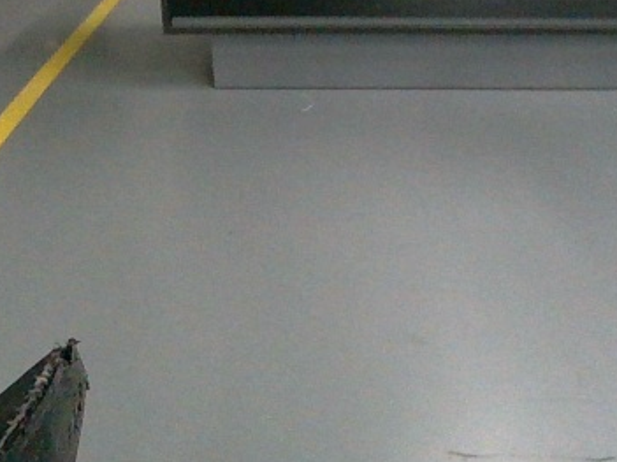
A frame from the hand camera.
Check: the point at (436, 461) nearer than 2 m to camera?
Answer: yes
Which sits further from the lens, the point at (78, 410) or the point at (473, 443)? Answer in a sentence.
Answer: Of the pair the point at (473, 443) and the point at (78, 410), the one farther out is the point at (473, 443).
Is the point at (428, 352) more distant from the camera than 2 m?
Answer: no
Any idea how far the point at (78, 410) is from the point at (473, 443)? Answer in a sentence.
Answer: Measured point to point, the point at (78, 410) and the point at (473, 443) are 0.777 m apart.
